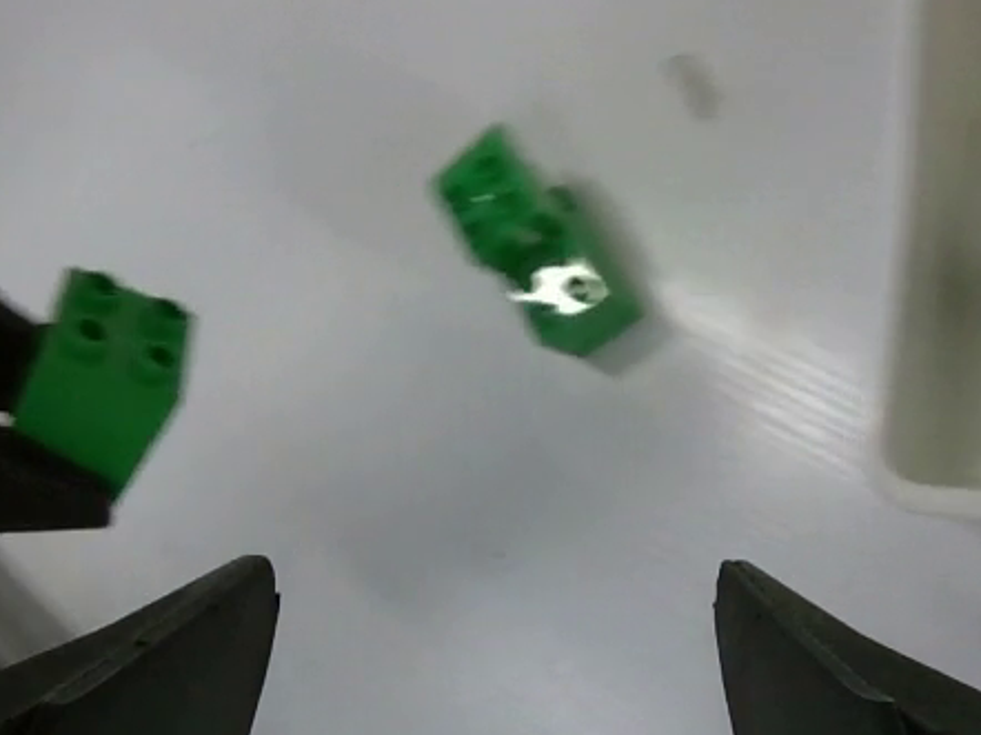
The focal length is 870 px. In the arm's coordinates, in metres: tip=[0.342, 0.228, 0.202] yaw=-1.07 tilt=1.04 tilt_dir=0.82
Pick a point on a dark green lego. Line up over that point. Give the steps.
Dark green lego: at (529, 232)
Where the gripper would land: (756, 559)
Offset right in the picture ≈ -0.063 m
Offset up in the picture ≈ 0.112 m
Picture right, in the arm's axes = (cos(yaw), sin(yaw)) = (cos(-1.07), sin(-1.07)) = (0.480, -0.877)
Picture up, in the arm's axes = (-sin(yaw), cos(yaw)) = (0.877, 0.480)
Move = offset right · picture right + offset up · picture up = -0.063 · (0.480, -0.877) + 0.112 · (0.877, 0.480) = (0.068, 0.109) m
Goal = tip + move = (0.342, 0.228) + (0.068, 0.109) = (0.410, 0.337) m
Distance to move = √(0.068² + 0.109²) = 0.128 m
Already lined up (within 0.02 m)? 0.128 ≥ 0.02, so no
